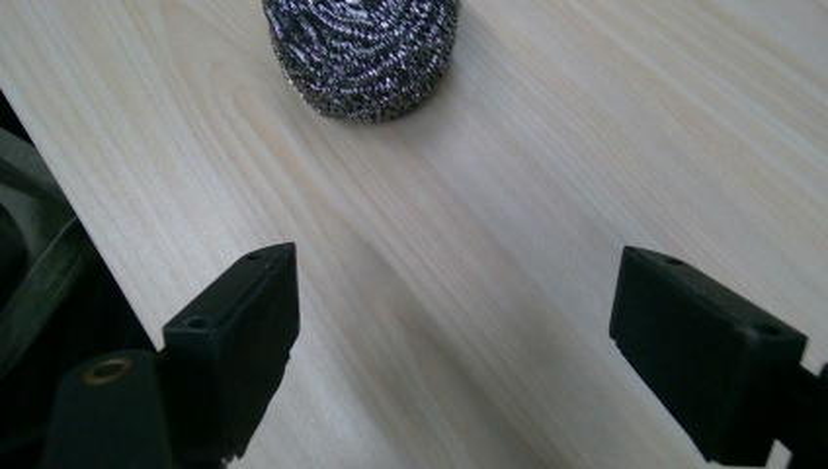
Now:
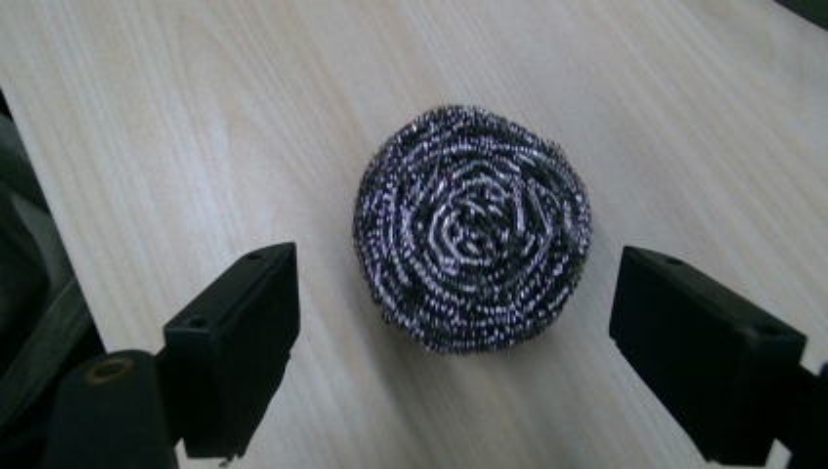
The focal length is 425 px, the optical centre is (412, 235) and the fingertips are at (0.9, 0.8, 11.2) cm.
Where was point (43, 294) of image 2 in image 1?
[23, 263]
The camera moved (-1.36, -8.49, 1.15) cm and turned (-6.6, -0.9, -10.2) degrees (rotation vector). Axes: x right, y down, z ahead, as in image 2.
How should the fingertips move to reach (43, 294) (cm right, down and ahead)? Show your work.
Same point in image 1: (23, 263)
Lens distortion: small
Without the rotation = (23, 263) rotated by (6.6, 0.9, 10.2) degrees = (37, 146)
Shift in y = 146 - 294 = -148 px
Pixels from centre = 146 - 235 = -89 px
Depth = (focal length * move down - pixels from centre * move ahead) / shift = (425 * (-8.49) - (-89) * 1.15) / (-148) = (-3608.25 - (-102.35)) / (-148) = -3505.9 / (-148) = 23.7 cm
Right of the camera ≈ -20.8 cm
Down from the camera ≈ 3.3 cm
From the fingertips = (right, down, depth) - fingertips = (-20.8, 3.3, 23.7) - (0.9, 0.8, 11.2) = (-21.7, 2.5, 12.5) cm
Between the fingers? no
